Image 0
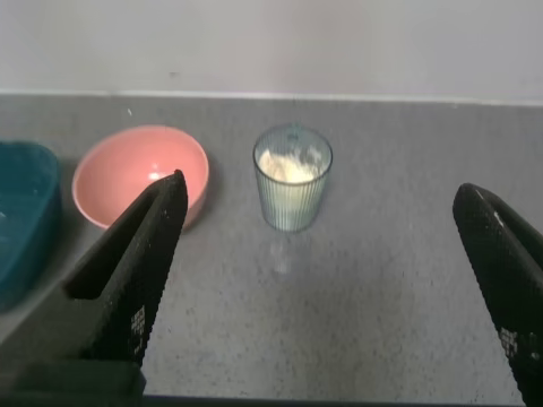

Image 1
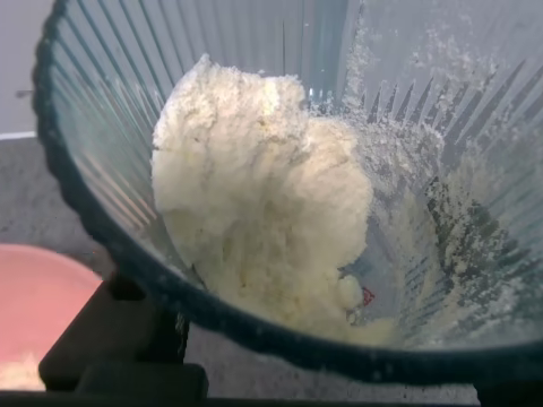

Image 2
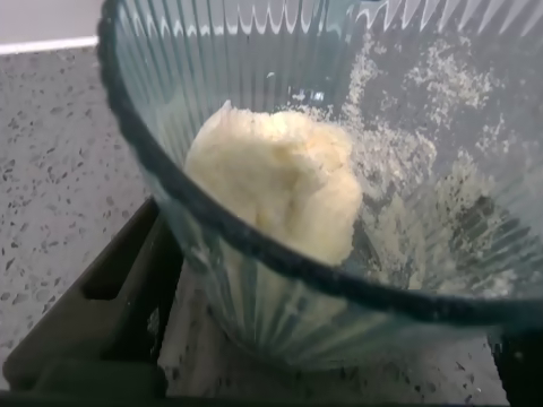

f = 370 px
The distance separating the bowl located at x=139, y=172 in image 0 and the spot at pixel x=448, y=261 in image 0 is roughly 396 mm.
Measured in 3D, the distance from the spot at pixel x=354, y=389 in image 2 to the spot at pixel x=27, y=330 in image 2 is 110 mm.
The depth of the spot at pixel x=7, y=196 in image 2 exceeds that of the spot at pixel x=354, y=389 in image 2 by 23 mm.
